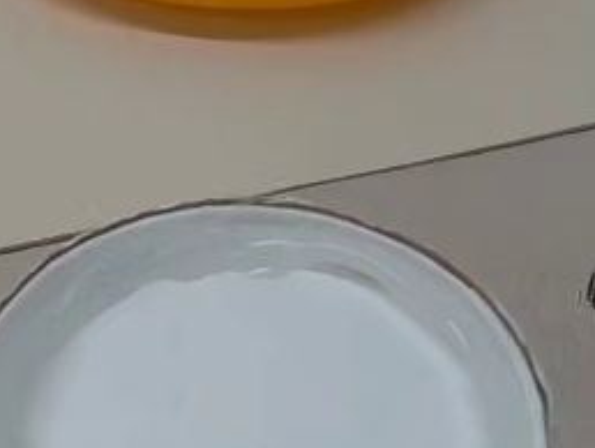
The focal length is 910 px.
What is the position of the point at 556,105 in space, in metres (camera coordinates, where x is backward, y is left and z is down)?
(-0.276, -0.076, -0.035)

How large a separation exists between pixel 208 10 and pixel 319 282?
0.228 meters

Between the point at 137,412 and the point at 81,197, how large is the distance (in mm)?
158

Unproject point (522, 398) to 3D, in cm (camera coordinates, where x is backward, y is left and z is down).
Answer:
(-8.0, -1.9, 1.5)

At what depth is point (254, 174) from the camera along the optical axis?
0.239 m

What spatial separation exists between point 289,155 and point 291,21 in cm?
7.2

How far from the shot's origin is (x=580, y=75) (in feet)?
0.953

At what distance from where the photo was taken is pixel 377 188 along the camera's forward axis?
0.784ft

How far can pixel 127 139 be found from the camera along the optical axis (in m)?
0.247

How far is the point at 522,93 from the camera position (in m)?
0.279

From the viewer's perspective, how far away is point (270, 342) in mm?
83

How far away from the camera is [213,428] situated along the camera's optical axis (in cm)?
7.5

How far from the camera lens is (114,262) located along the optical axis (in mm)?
87

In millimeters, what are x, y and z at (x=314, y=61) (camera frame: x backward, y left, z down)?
(-284, -5, -50)

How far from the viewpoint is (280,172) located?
0.790 feet

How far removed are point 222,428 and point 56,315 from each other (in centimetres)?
1.9

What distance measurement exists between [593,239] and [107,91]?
0.139 metres
